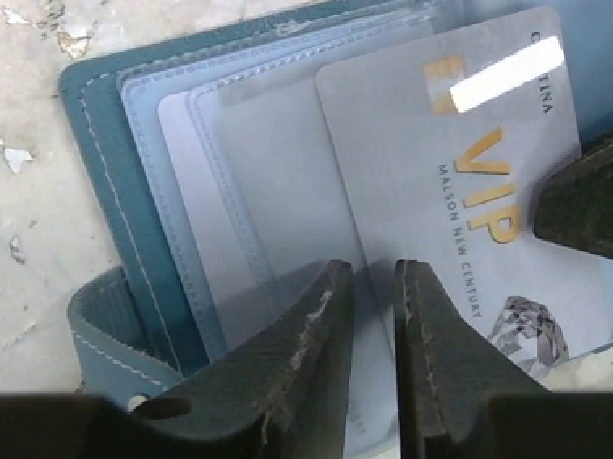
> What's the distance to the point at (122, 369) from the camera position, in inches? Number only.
5.2
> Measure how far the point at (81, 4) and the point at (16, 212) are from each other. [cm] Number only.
4.2
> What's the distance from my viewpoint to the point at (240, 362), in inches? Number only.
3.7
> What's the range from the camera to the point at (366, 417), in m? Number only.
0.164
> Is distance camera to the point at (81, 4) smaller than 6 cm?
No.
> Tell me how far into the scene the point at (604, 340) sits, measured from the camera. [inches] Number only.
6.7
